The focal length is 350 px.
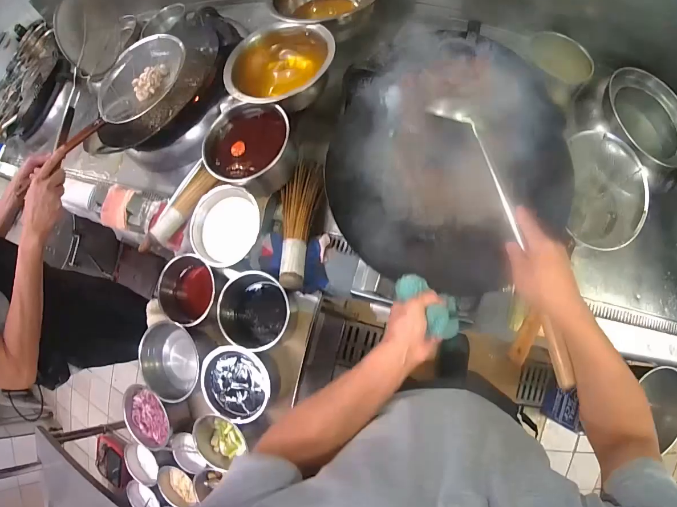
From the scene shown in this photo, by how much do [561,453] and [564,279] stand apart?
138.3 cm

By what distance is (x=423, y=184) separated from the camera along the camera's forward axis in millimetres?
633

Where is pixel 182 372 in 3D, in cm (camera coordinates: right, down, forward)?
(-38.2, 27.5, 74.3)

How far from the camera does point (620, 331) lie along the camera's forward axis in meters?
0.617

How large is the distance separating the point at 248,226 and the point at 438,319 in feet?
1.421

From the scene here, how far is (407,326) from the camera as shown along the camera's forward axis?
1.542ft

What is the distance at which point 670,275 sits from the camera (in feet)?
2.081

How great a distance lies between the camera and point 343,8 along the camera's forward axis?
941 mm

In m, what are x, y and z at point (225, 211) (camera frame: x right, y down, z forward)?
(-0.250, -0.090, 0.736)

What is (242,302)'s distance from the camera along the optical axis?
74.0 centimetres

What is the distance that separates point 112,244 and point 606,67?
2.009 m

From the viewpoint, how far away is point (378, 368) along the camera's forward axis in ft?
1.466

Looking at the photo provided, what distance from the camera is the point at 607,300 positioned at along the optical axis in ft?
2.149

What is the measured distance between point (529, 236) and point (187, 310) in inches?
28.61

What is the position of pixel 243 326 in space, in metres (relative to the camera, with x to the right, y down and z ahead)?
(-0.219, 0.162, 0.761)

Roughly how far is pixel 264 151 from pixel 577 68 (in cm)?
83.7

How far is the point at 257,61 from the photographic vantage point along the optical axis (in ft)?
2.541
